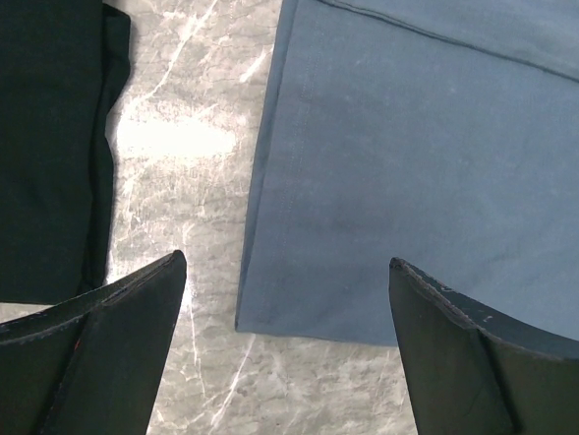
Is the black t-shirt near 37,128 inside 8.9 centimeters of the manipulator's finger tips? Answer: no
